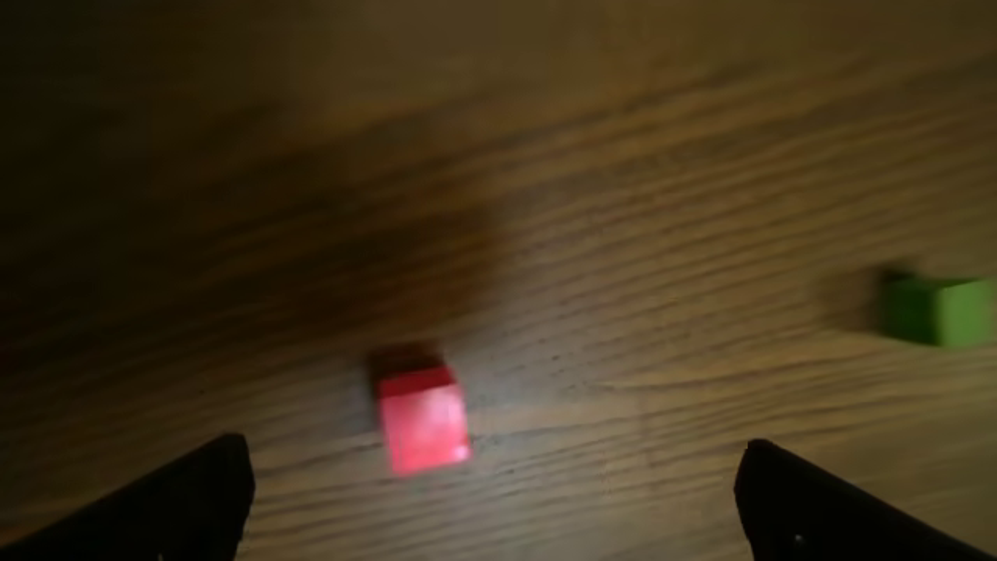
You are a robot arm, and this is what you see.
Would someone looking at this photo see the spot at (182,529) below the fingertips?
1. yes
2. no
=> 1. yes
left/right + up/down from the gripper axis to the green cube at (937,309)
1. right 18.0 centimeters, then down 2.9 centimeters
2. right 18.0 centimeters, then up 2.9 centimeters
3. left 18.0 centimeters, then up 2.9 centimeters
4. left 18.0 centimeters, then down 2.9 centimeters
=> 1. right 18.0 centimeters, then down 2.9 centimeters
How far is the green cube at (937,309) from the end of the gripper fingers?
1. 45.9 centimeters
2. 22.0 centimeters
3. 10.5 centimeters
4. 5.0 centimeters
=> 2. 22.0 centimeters
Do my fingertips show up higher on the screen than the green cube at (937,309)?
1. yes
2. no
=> 2. no
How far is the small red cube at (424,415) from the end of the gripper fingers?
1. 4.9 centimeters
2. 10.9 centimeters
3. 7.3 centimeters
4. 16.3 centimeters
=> 3. 7.3 centimeters
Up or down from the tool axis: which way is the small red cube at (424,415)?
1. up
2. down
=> 2. down
